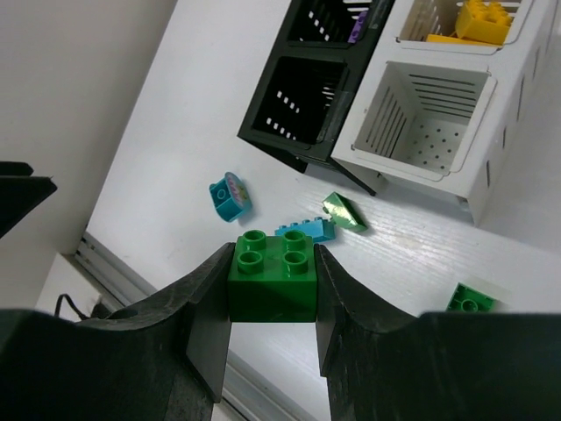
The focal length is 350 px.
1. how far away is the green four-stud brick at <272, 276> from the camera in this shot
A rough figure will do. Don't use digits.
twelve centimetres
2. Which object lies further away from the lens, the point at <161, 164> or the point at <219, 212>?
the point at <161, 164>
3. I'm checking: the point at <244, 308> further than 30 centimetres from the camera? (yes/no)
no
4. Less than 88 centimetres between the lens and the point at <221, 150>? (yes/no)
yes
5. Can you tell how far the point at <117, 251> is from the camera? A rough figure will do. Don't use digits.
sixty-two centimetres
